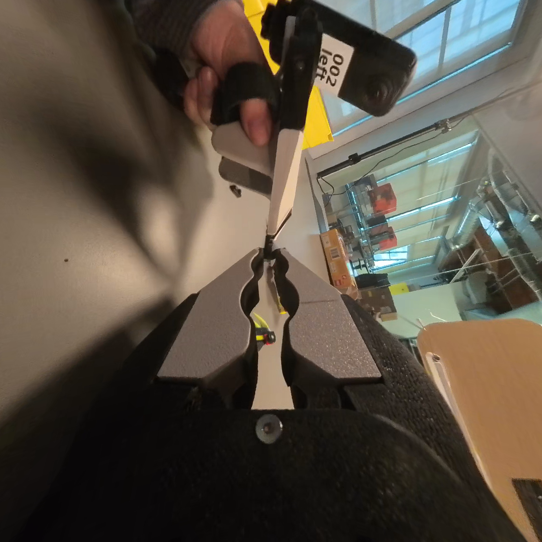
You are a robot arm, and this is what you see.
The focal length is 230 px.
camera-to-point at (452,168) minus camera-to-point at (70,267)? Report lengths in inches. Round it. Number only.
158
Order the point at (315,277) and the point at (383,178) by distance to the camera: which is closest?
point at (315,277)
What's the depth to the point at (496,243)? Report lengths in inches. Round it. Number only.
147
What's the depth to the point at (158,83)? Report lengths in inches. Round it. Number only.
7
